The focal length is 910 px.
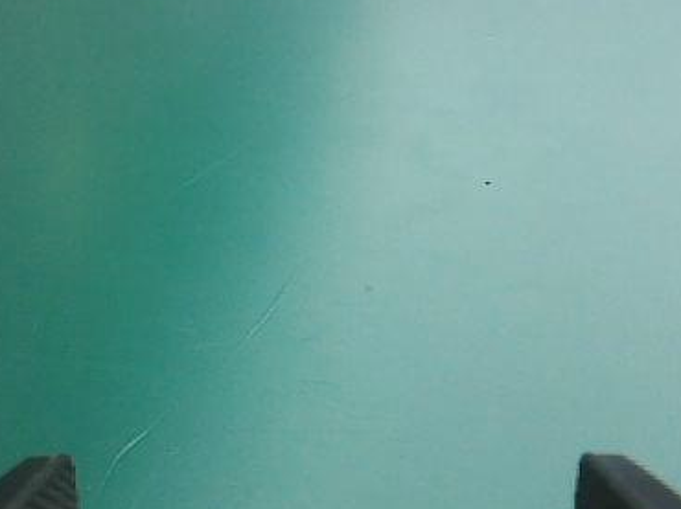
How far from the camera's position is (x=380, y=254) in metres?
0.380

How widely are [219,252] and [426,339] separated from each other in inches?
3.67

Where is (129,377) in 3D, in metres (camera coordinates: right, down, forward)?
(-0.074, 0.043, 0.316)

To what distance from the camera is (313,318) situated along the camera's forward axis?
0.347m

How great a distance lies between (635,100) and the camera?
50.0cm

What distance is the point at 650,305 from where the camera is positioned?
1.208ft

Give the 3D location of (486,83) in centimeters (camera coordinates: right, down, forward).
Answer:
(7.9, -9.3, 50.2)

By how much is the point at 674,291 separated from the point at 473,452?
128mm

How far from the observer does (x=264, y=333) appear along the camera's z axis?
33.9 cm

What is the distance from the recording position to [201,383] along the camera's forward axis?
31.7 cm

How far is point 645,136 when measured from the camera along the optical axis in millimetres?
469

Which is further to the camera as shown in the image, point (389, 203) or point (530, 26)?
point (530, 26)

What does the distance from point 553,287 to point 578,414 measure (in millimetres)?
67

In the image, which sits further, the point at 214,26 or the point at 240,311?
the point at 214,26

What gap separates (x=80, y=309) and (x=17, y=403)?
0.049 metres

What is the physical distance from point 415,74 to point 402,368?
8.89 inches

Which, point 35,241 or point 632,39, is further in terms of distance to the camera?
point 632,39

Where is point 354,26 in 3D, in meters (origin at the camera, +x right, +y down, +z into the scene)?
(0.008, -0.136, 0.547)

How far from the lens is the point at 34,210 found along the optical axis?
15.16 inches

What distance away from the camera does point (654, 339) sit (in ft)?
1.158

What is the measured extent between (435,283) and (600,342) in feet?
0.220
